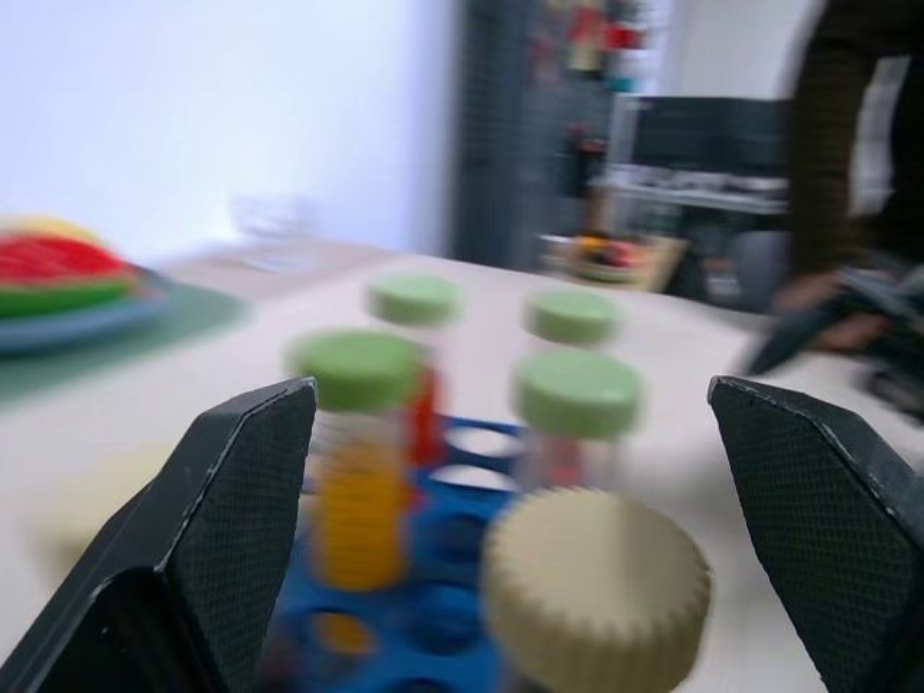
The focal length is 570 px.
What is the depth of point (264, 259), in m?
0.685
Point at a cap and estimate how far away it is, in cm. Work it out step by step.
Position in the image: (572, 393)
Endpoints: (514, 387), (638, 400)
Apparent size = √((638 − 514)² + (400 − 387)²) = 125 px
True size ≈ 3.3 cm
Depth = focal length × true size ÷ apparent size = 570 × 3.3 ÷ 125 = 15.0 cm
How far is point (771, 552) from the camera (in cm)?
8.1
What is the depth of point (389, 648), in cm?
15.9
